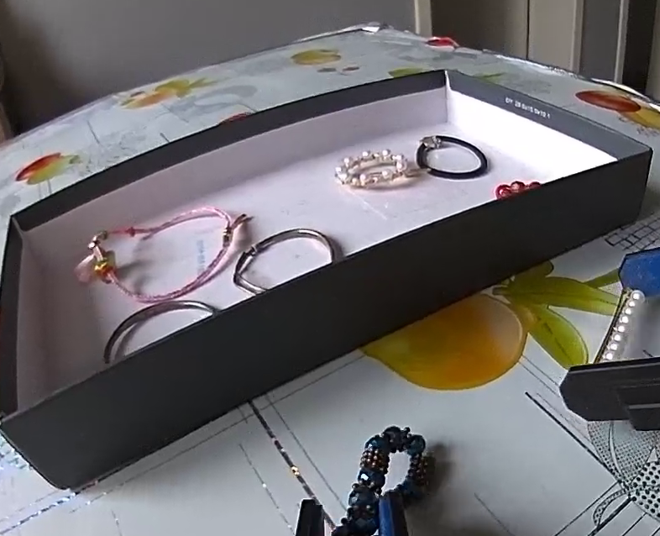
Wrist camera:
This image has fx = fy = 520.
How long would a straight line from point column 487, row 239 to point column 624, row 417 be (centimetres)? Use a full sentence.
The vector from point column 487, row 239 to point column 624, row 417 has a length of 8.7 centimetres.
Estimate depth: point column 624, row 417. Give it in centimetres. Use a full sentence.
The depth of point column 624, row 417 is 12.3 centimetres.
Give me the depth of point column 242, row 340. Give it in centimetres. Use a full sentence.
Along the camera's viewing axis, point column 242, row 340 is 15.6 centimetres out.
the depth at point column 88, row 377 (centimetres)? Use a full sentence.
In camera coordinates, point column 88, row 377 has a depth of 13.4 centimetres.
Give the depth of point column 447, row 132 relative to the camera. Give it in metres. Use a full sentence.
Point column 447, row 132 is at a depth of 0.344 metres.
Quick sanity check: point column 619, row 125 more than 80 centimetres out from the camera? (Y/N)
N.
